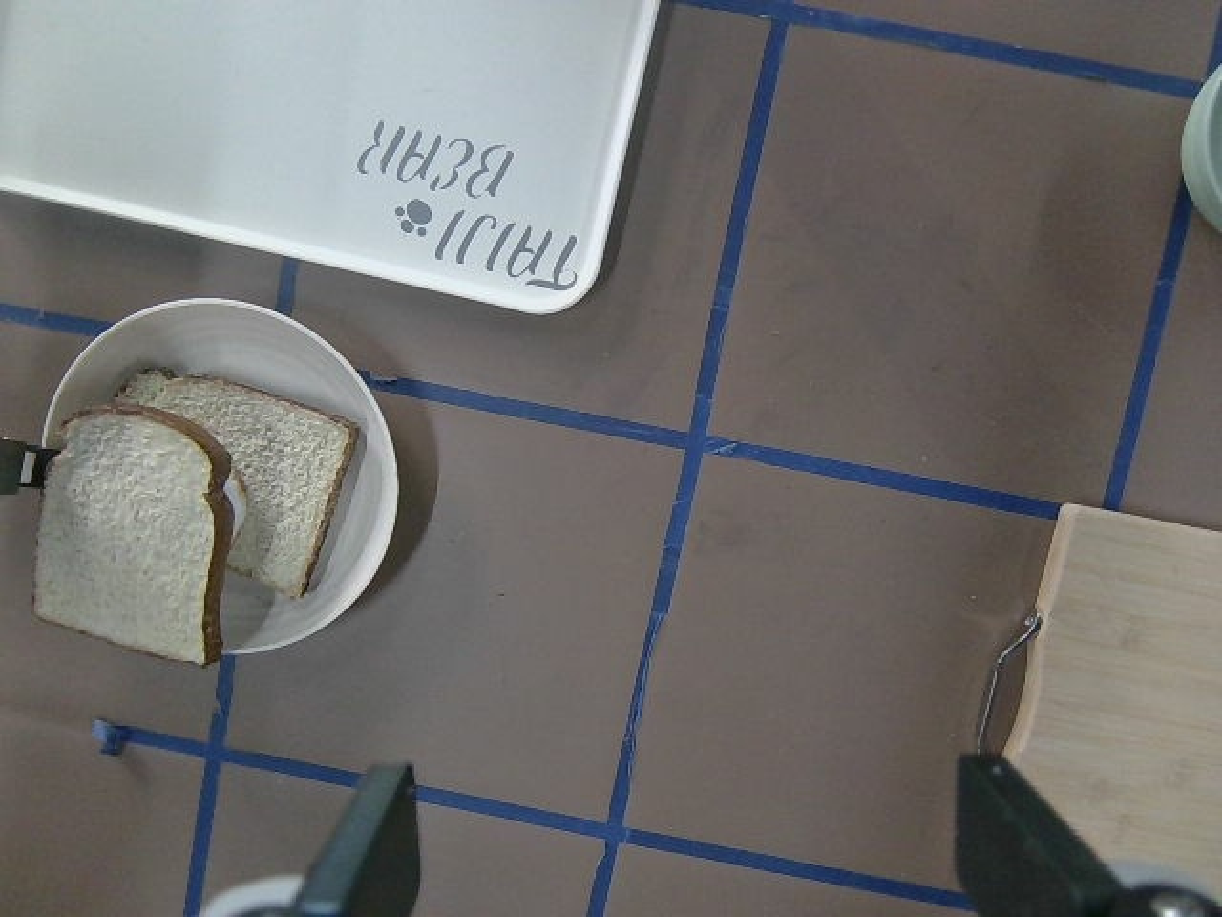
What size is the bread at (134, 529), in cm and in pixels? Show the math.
True size ≈ 12.6 cm
Edges: (124, 645), (146, 409)
Size in the image = sqrt((146 - 124)^2 + (645 - 409)^2) = 237 px
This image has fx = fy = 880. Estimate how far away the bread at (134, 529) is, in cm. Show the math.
Depth = focal length * true size / size in the image = 880 * 12.6 / 237 = 46.8 cm
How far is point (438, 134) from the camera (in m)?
0.49
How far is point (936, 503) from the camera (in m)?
0.50
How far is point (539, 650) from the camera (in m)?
0.52
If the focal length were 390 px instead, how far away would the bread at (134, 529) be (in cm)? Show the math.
Depth = focal length * true size / size in the image = 390 * 12.6 / 237 = 20.7 cm
